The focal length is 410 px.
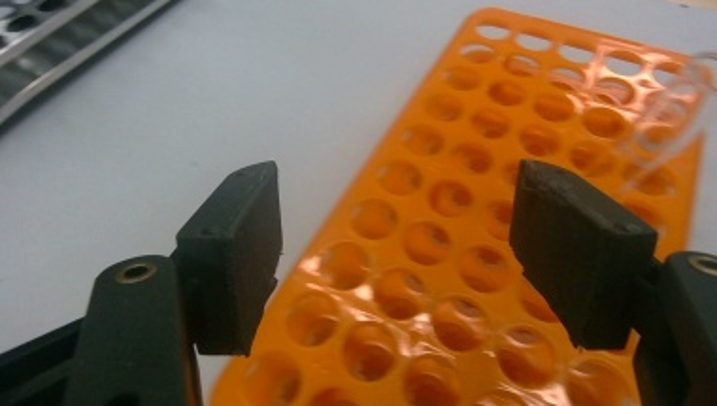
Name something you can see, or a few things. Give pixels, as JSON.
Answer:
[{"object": "clear glass tube", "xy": [695, 110]}]

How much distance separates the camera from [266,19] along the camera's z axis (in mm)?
321

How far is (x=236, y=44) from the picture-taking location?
0.307 m

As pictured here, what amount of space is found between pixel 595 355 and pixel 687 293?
0.080 metres

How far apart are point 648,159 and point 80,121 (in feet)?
1.065

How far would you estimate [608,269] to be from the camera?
71mm

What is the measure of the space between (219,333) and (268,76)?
24.0 centimetres

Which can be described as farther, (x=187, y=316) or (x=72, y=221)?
(x=72, y=221)

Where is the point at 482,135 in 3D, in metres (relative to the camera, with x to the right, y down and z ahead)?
(0.055, -0.030, 0.181)

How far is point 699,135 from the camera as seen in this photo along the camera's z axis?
0.171 meters

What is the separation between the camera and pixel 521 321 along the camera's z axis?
0.442 ft

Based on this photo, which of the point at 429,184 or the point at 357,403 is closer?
the point at 357,403

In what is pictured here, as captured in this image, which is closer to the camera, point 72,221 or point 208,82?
point 72,221

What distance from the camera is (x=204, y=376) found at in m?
0.179

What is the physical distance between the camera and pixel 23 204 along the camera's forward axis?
0.239 meters

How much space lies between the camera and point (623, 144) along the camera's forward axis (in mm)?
170

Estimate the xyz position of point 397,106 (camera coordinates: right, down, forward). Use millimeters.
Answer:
(25, -61, 259)

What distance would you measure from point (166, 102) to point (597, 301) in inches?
11.04
